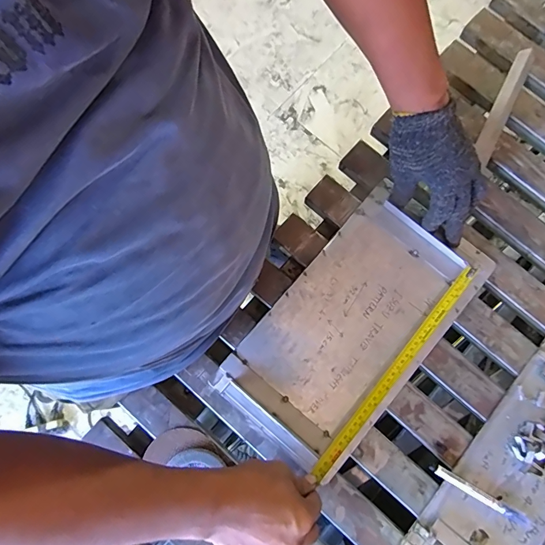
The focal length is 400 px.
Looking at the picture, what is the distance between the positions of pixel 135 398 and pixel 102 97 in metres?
0.39

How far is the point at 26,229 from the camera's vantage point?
239 mm

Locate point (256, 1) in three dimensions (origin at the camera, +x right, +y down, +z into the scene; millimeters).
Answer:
(-61, -1103, 1722)

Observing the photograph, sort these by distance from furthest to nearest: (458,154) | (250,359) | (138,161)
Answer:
1. (250,359)
2. (458,154)
3. (138,161)

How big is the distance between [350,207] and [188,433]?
1.255 ft

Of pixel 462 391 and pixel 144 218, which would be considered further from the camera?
pixel 462 391

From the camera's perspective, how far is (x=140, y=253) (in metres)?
0.28

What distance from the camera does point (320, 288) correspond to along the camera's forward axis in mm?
549

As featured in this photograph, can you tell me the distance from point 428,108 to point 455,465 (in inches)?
17.14

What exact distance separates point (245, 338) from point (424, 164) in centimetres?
31.4

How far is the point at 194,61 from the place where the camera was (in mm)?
300

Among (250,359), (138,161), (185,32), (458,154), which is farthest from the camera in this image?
(250,359)

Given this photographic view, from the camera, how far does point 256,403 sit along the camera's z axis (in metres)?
0.51

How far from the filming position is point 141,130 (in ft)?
0.86

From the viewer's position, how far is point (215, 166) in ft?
0.99

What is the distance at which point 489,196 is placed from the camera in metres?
0.56

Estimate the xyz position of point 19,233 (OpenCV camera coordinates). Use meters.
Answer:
(-0.146, -0.021, 0.239)

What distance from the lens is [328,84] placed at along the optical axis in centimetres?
163.6

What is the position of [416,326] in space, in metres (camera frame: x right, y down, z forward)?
(0.196, 0.075, 0.531)

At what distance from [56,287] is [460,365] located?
48.0 centimetres

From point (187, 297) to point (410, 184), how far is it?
350 millimetres

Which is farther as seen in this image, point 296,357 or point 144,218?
point 296,357

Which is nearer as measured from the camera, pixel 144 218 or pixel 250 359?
pixel 144 218
